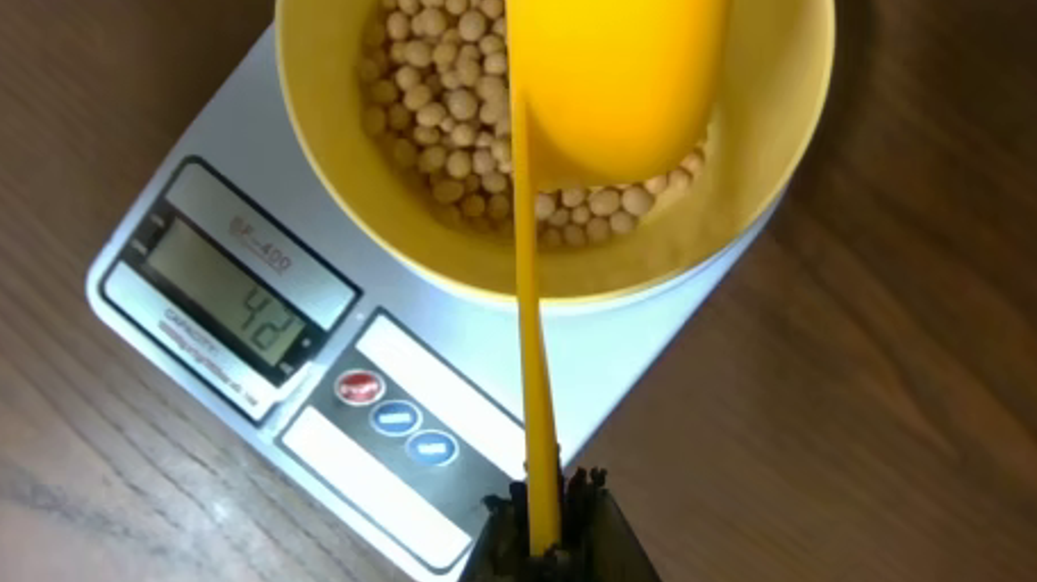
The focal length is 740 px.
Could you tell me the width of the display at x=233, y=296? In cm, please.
2 cm.
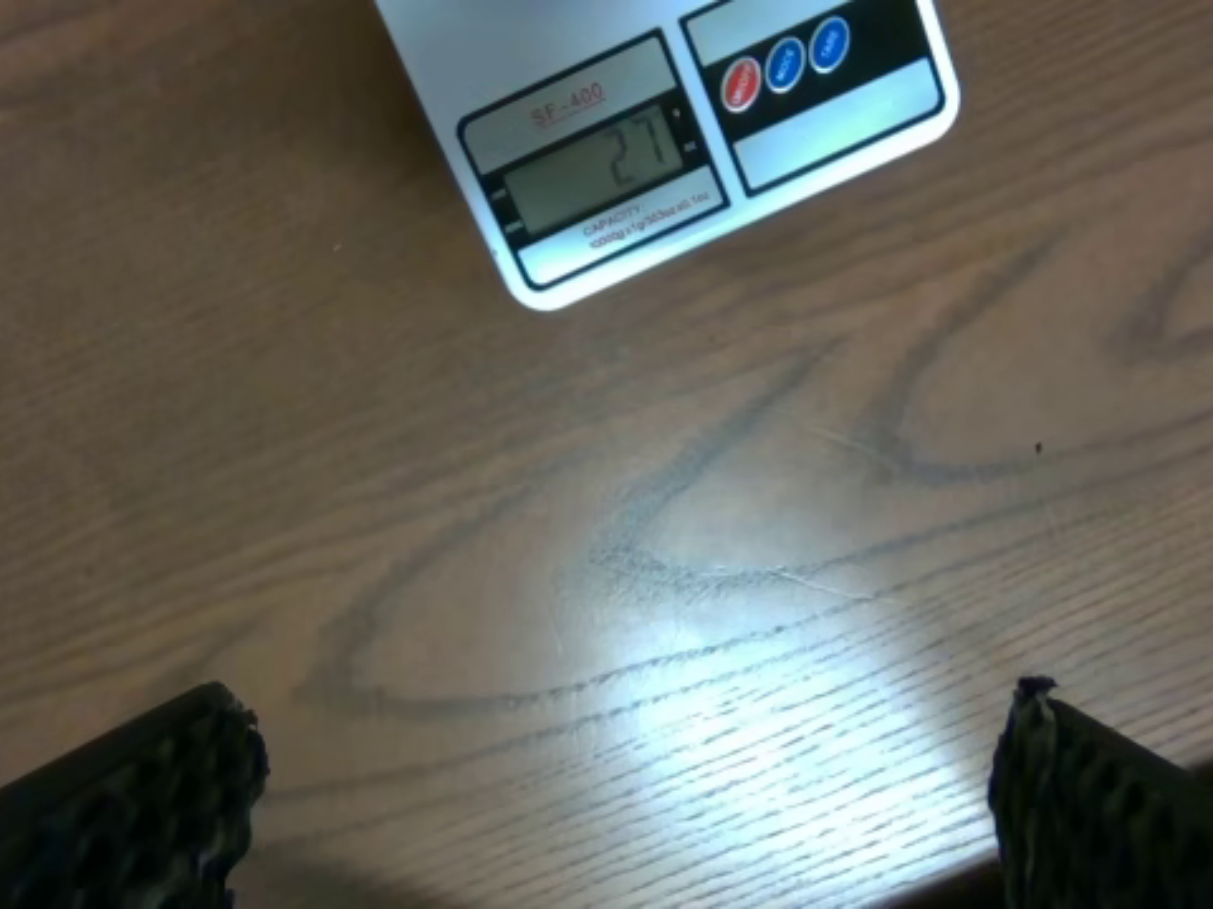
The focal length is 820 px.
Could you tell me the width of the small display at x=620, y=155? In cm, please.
2 cm.
